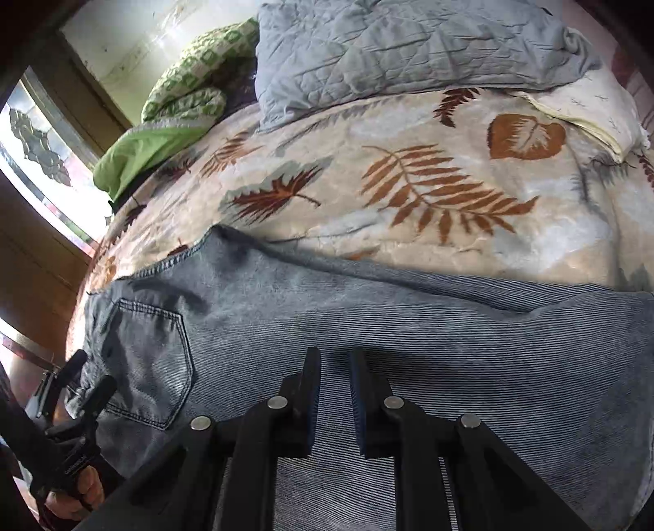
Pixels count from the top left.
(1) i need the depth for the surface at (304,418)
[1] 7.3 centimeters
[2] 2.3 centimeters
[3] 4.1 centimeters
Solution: 1
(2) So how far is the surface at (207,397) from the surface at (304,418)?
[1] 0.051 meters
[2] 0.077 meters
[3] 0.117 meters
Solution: 3
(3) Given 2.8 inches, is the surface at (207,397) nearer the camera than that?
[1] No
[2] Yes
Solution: 1
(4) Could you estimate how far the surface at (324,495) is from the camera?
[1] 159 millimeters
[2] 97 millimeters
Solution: 2
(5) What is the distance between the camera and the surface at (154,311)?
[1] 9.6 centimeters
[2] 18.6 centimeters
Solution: 2
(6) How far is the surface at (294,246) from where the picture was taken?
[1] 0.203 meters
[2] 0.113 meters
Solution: 1
